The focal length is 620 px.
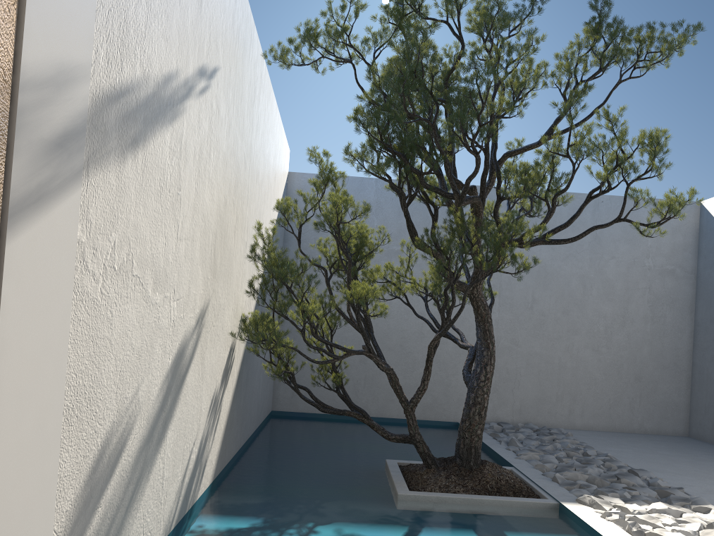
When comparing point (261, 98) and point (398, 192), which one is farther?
point (261, 98)

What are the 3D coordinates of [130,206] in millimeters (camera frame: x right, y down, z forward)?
(-741, -201, 2063)

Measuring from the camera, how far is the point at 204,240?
3171 millimetres

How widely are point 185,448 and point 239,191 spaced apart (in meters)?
1.79

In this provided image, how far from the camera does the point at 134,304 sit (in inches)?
84.5

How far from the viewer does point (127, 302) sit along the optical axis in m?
2.07

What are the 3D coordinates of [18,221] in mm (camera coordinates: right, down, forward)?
(-729, -99, 1355)

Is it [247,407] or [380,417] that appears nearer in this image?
[247,407]

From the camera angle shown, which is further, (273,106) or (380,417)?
(380,417)

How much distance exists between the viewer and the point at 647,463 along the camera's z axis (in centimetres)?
529

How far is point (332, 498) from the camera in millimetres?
3693

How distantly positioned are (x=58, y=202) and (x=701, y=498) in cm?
419

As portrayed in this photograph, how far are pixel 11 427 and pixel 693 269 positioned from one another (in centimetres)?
761

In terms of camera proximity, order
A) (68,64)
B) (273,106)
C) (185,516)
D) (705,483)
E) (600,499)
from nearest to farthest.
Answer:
(68,64)
(185,516)
(600,499)
(705,483)
(273,106)

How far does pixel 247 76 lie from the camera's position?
4.19 m

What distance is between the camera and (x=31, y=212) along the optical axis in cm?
141

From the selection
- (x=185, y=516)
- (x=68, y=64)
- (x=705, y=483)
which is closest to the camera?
(x=68, y=64)

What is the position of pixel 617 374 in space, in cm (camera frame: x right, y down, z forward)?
(303, 123, 718)

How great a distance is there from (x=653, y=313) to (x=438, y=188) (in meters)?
4.75

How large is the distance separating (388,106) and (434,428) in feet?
14.2

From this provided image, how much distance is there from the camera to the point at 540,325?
7211 mm

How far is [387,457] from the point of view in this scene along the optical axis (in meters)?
5.04

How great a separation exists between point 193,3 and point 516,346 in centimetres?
551
